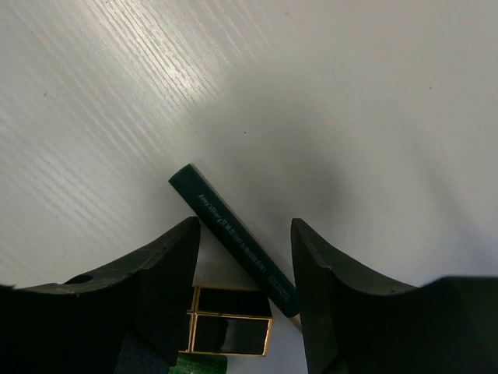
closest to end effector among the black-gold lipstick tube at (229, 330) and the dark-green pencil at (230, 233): The dark-green pencil
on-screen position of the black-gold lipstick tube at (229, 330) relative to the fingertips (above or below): Below
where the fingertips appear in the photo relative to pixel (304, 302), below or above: Above
